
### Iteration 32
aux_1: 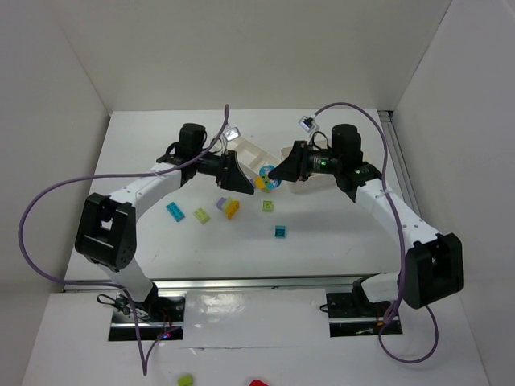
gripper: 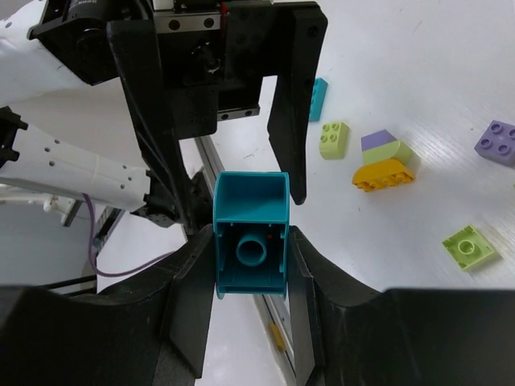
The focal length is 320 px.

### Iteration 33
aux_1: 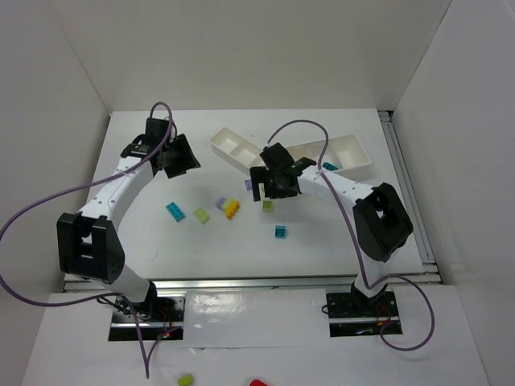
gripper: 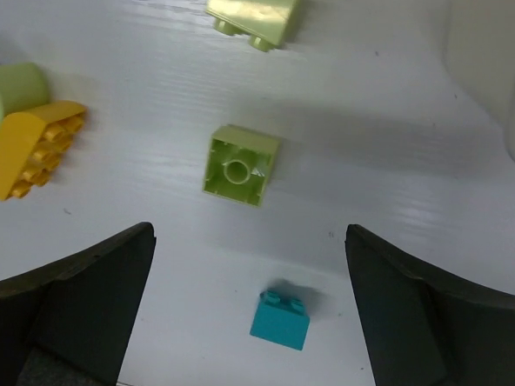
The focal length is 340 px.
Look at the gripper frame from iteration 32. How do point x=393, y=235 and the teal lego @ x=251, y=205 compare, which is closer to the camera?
the teal lego @ x=251, y=205
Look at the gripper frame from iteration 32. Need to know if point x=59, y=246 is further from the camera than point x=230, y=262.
yes
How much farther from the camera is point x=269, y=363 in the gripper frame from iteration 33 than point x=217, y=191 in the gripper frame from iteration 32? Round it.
12 centimetres
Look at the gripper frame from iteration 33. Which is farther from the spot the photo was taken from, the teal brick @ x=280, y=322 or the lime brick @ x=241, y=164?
the teal brick
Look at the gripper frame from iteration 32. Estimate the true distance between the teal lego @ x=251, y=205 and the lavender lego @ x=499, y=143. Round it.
27 centimetres
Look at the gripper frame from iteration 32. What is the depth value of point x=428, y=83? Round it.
37 centimetres
